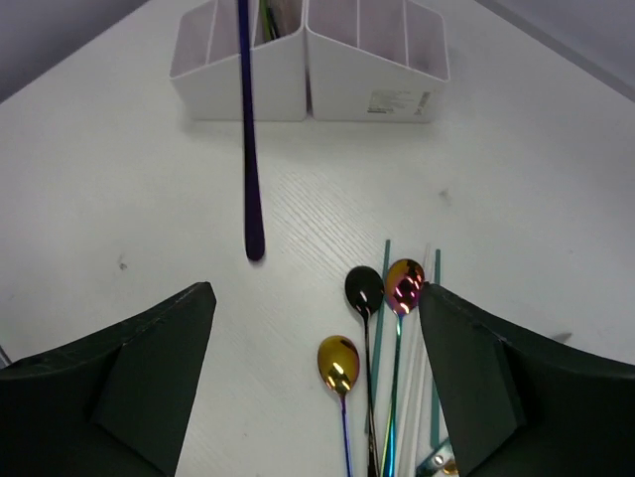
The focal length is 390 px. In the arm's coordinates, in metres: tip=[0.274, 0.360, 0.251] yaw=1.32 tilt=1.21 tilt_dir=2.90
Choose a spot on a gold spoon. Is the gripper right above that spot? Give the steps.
Gold spoon: at (338, 358)
Where the gripper would land: (320, 346)
Offset right in the picture: about 0.016 m
Offset up in the picture: about -0.011 m
Picture right, in the arm's axes = (cos(yaw), sin(yaw)) = (cos(1.32), sin(1.32)) = (0.248, 0.969)
Picture up, in the arm's axes = (-sin(yaw), cos(yaw)) = (-0.969, 0.248)
Move = offset right * picture right + offset up * picture up = 0.016 * (0.248, 0.969) + (-0.011) * (-0.969, 0.248) = (0.015, 0.013) m
New position = tip + move = (0.274, 0.360) + (0.015, 0.013) = (0.289, 0.373) m
Length of the move = sqrt(0.015^2 + 0.013^2) = 0.01985 m
Lined up (within 0.02 m)? 0.01985 < 0.02, so yes
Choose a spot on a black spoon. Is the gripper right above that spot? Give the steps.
Black spoon: at (364, 283)
Where the gripper would land: (320, 346)
Offset right in the picture: about 0.044 m
Offset up in the picture: about 0.060 m
Picture right, in the arm's axes = (cos(yaw), sin(yaw)) = (cos(1.32), sin(1.32)) = (0.248, 0.969)
Picture up, in the arm's axes = (-sin(yaw), cos(yaw)) = (-0.969, 0.248)
Move = offset right * picture right + offset up * picture up = 0.044 * (0.248, 0.969) + 0.060 * (-0.969, 0.248) = (-0.047, 0.058) m
New position = tip + move = (0.274, 0.360) + (-0.047, 0.058) = (0.227, 0.418) m
Length of the move = sqrt((-0.047)^2 + 0.058^2) = 0.075 m
Lined up (within 0.02 m)? 0.075 >= 0.02, so no
